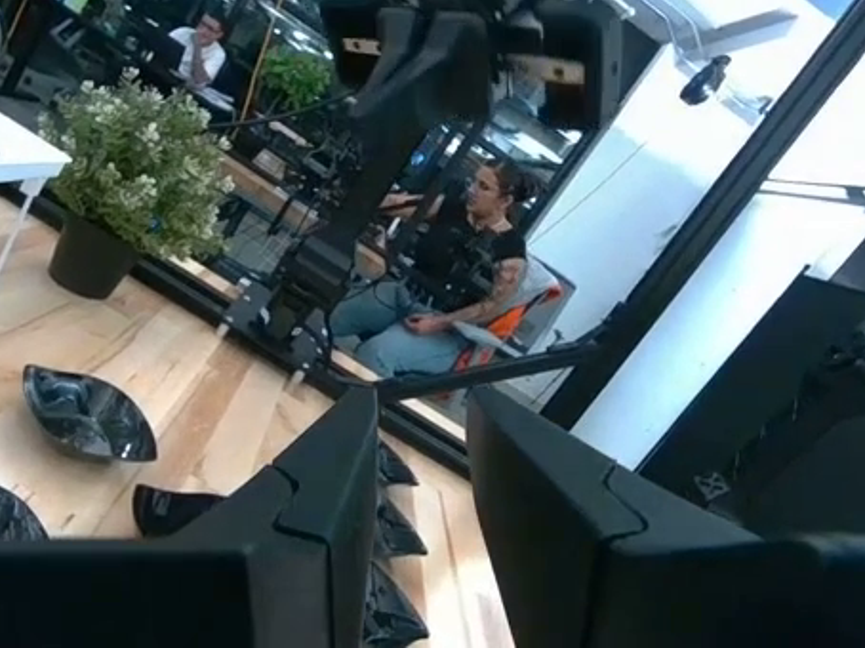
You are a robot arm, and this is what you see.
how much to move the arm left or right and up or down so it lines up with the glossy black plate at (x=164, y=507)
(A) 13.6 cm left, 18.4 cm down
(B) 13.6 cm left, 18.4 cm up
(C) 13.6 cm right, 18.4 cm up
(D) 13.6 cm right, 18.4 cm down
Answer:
(A)
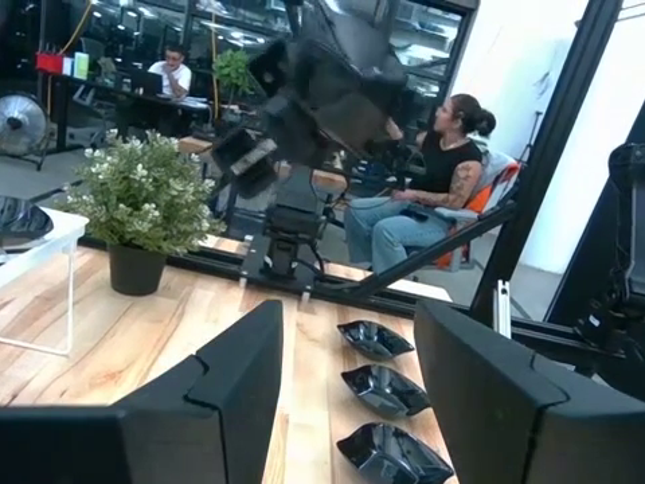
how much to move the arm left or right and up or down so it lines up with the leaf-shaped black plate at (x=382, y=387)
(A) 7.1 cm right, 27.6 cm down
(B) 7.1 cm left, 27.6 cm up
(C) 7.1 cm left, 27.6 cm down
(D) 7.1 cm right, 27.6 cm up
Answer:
(A)
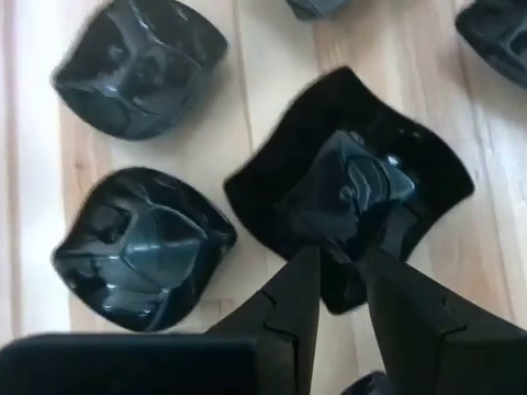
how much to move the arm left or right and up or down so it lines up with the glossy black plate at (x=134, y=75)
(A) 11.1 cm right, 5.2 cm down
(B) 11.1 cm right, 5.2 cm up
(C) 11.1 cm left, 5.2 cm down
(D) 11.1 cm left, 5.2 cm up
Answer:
(D)
